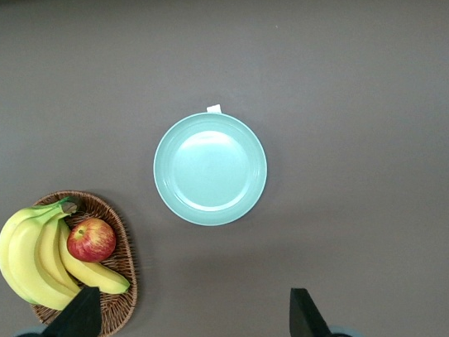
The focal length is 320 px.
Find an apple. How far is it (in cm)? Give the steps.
Location: (92, 240)
Endpoints: (75, 257), (108, 224)
Apparent size = √((108 − 75)² + (257 − 224)²) = 47 px
Real size ≈ 7.4 cm
Distance = focal length × real size / apparent size = 320 × 7.4 / 47 = 50.4 cm
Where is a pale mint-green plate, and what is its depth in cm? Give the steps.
Location: (209, 161)
Endpoints: (154, 169), (266, 169)
Apparent size = 266 − 154 = 112 px
Real size ≈ 19.6 cm
Distance = focal length × real size / apparent size = 320 × 19.6 / 112 = 56.0 cm
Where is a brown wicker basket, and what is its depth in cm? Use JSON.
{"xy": [116, 306], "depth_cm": 59.3}
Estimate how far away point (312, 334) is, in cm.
11.5
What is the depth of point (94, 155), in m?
0.59
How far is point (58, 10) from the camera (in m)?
0.58
